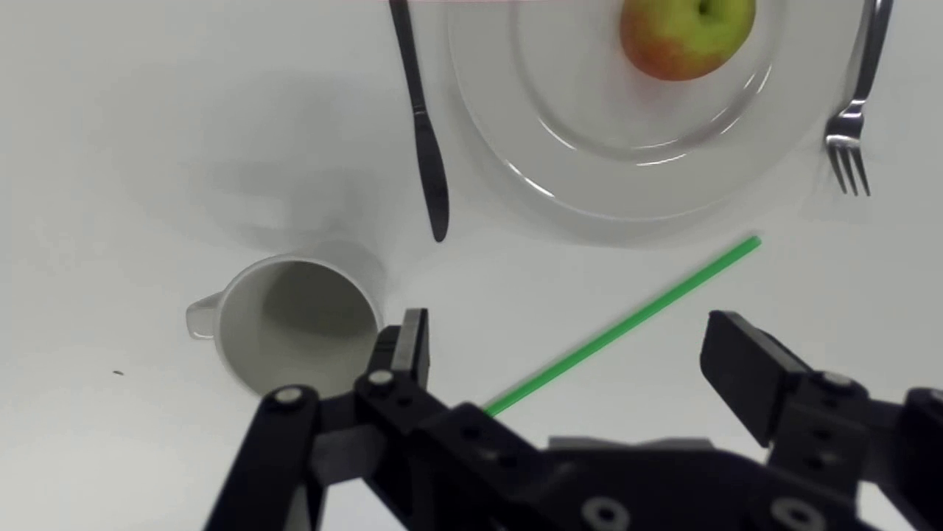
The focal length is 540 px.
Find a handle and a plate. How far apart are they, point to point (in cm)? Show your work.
Handle: pixel (201, 310), depth ≈ 37.5 cm
Plate: pixel (636, 146), depth ≈ 35.8 cm
Offset across the image ≈ 31.7 cm
Depth offset = 37.5 - 35.8 = 1.7 cm
Distance = √(offset across the image² + depth offset²) = √(31.7² + 1.7²) = 31.7 cm
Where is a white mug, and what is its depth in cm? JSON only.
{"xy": [292, 319], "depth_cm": 37.7}
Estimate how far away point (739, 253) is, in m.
0.388
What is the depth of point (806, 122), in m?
0.356
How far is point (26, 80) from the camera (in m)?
0.341
